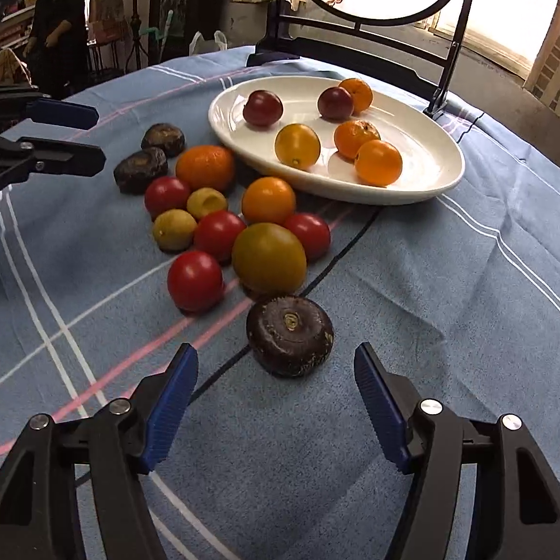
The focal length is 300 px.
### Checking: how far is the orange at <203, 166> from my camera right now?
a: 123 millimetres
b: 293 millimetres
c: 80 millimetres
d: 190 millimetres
d

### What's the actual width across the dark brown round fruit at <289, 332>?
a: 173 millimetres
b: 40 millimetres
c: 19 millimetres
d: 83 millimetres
b

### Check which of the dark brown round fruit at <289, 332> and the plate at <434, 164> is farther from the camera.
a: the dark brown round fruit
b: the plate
b

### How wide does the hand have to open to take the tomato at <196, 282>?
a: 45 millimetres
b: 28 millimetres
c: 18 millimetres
b

